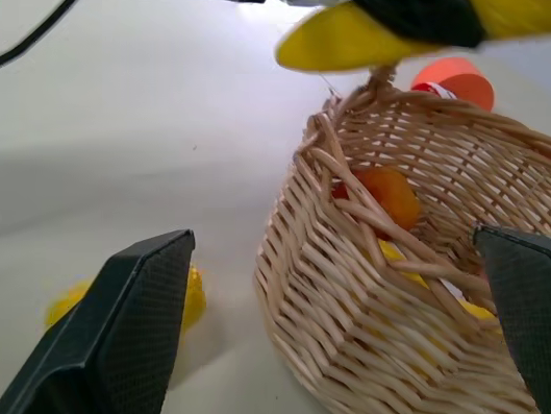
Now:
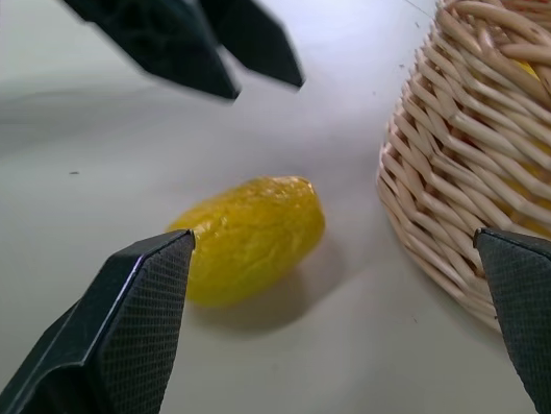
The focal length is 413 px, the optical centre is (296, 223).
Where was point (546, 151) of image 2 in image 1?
[363, 289]
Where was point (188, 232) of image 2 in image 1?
on the gripper
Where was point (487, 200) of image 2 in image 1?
[329, 317]
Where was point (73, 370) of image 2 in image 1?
on the gripper
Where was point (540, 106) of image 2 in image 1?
[359, 252]
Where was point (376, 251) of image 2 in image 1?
[248, 341]
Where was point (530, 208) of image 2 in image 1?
[356, 330]
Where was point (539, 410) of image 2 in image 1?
on the gripper
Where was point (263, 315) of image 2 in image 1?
hidden
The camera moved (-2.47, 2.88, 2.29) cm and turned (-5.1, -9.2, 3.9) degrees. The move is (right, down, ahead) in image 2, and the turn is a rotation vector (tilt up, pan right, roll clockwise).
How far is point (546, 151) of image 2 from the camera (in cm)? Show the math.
In image 1: (363, 289)
Lens distortion: small
With the camera's turn undone = (363, 289) rotated by (5.1, 9.2, -3.9) degrees = (436, 246)
Shift in x = 436 - 546 = -110 px
Pixels from centre = 436 - 296 = 140 px
Depth = (focal length * move right - pixels from centre * move ahead) / shift = (413 * (-2.47) - 140 * 2.29) / (-110) = (-1020.11 - 320.6) / (-110) = -1340.71 / (-110) = 12.2 cm
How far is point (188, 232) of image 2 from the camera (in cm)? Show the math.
In image 1: it moves with the camera, so can't triangulate
Depth by eye ≈ 10.0 cm
